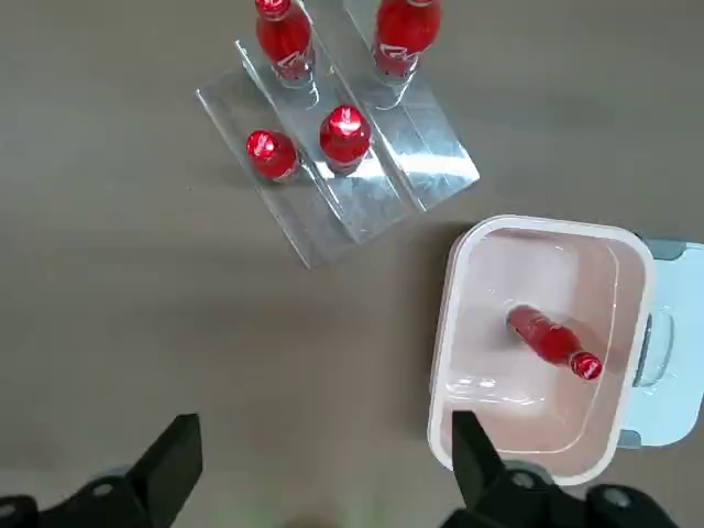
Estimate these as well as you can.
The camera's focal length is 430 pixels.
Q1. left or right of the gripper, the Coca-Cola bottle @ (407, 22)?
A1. right

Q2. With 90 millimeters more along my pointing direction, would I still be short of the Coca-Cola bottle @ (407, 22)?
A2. yes

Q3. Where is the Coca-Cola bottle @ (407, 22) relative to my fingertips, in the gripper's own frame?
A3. 48 millimeters right / 217 millimeters up / 189 millimeters forward

